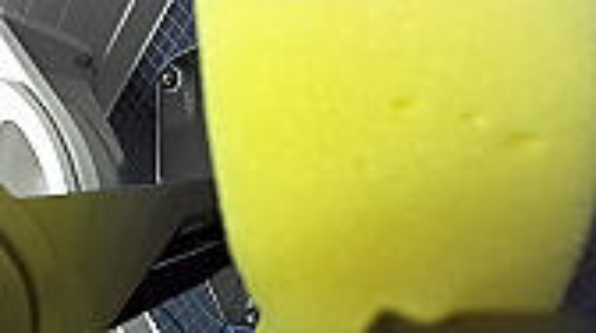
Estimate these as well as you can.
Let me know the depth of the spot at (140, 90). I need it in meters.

Estimated at 1.073 meters.

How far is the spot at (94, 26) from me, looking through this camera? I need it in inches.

33.6 inches.

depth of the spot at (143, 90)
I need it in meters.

About 1.067 meters.

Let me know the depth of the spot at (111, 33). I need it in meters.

Its depth is about 0.908 meters.

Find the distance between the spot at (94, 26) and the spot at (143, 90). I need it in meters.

0.250 meters

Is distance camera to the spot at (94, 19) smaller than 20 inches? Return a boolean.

false

